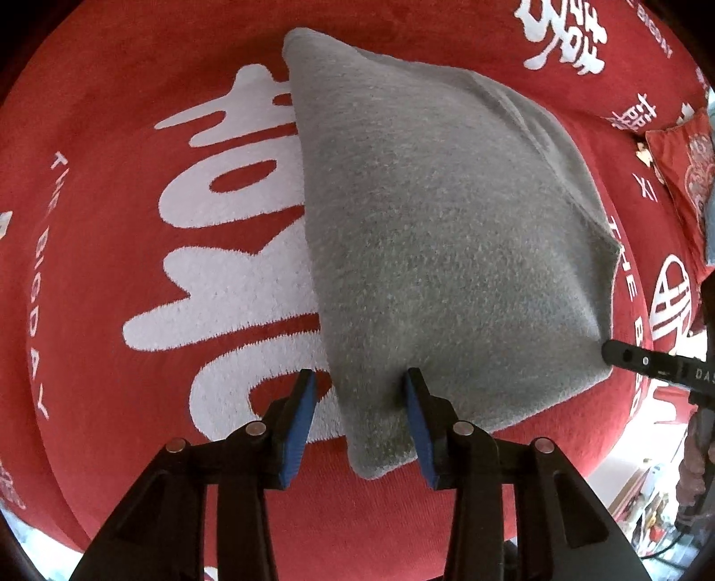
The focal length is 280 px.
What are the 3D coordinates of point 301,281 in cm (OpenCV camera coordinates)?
(-3.1, -1.2, 14.4)

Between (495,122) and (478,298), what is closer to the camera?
(478,298)

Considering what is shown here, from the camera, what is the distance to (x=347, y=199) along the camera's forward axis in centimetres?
12.9

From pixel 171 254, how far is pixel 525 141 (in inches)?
10.28

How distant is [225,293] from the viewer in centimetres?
13.8

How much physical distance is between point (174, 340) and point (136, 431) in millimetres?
72

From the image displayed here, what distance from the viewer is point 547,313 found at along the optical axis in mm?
132

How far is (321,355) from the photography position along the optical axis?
13.8cm

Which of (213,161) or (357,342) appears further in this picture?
(213,161)

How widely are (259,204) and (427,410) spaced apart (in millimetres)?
141

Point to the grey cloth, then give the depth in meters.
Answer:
[447, 232], 0.129 meters

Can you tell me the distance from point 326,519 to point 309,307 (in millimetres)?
124

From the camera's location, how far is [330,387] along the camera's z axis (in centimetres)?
13.6

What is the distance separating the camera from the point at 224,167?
0.507ft

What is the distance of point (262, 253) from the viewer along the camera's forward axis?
0.477 ft

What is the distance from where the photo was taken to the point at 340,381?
12.0cm

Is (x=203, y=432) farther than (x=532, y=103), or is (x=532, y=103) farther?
(x=532, y=103)

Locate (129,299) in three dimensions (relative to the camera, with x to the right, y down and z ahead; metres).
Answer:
(-0.151, -0.003, 0.135)
